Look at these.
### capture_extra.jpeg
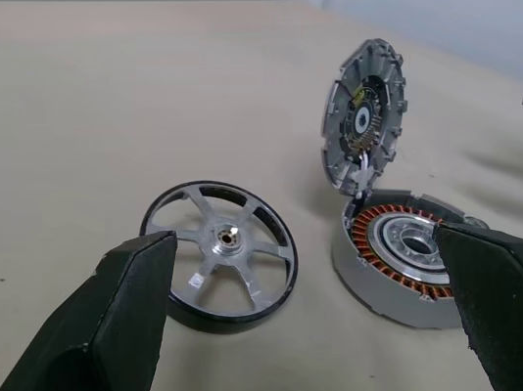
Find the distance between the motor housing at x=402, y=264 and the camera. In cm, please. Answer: 19.7
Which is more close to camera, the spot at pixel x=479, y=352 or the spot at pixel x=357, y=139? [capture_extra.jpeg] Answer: spot at pixel x=479, y=352
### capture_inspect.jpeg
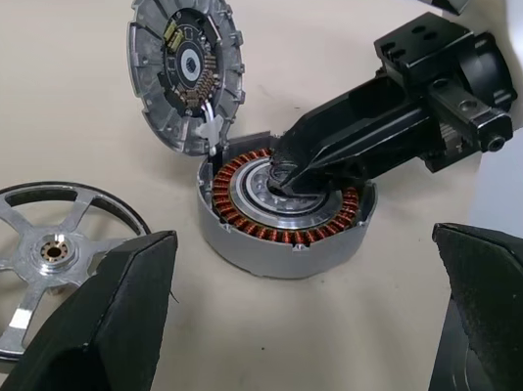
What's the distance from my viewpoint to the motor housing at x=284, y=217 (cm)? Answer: 18.1
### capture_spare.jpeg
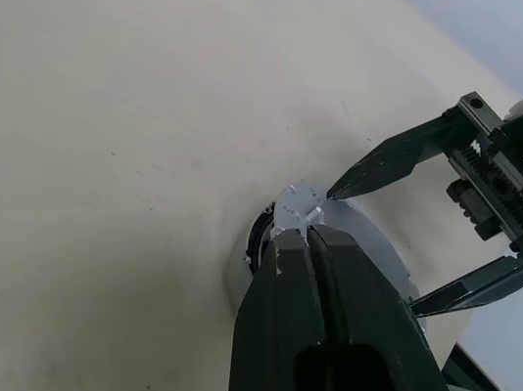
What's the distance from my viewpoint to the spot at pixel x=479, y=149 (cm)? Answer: 18.4
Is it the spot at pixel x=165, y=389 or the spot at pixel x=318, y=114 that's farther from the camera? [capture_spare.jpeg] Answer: spot at pixel x=318, y=114
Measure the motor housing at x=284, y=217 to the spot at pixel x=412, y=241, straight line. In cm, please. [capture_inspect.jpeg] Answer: 7.7
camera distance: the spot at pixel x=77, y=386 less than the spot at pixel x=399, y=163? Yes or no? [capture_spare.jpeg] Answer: yes
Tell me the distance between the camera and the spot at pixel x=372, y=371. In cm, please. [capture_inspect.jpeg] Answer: 15.4
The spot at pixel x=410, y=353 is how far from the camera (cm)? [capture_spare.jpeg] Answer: 6.1
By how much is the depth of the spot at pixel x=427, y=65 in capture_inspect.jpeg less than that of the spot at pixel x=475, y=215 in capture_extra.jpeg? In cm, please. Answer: 12.8
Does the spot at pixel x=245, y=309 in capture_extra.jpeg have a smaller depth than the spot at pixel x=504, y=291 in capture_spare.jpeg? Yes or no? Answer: no
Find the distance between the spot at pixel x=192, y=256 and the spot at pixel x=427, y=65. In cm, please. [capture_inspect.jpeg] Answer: 13.4
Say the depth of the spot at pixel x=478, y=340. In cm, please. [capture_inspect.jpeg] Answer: 8.2
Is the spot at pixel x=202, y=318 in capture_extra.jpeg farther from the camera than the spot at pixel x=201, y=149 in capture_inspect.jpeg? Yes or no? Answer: no
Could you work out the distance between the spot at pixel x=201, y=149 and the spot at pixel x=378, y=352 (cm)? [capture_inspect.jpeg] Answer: 12.4
